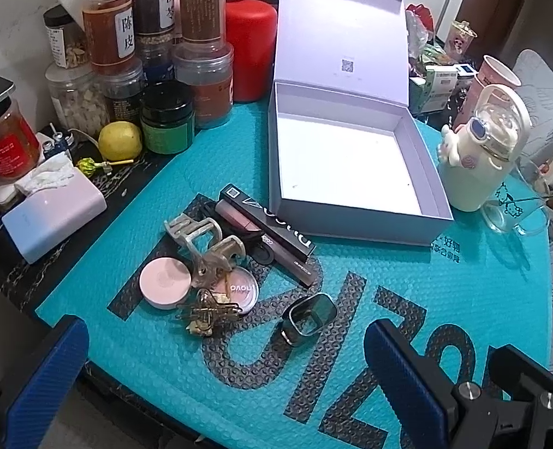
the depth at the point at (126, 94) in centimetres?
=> 36.9 cm
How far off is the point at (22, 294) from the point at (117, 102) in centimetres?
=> 26.5 cm
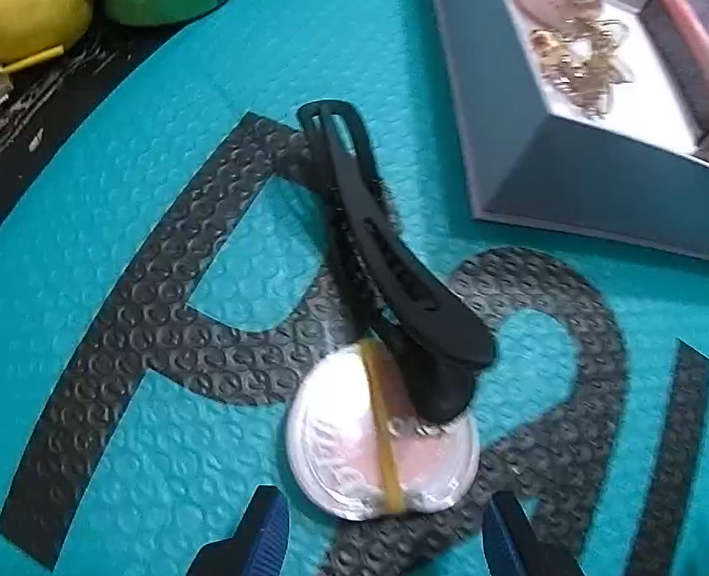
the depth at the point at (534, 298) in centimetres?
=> 17.5 cm
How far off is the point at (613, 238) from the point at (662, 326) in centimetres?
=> 4.2 cm
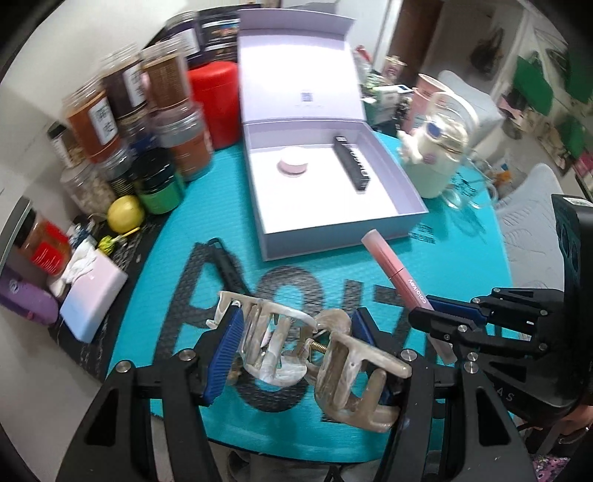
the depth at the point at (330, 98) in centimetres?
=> 34.0 cm
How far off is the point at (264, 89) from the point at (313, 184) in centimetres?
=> 19.0 cm
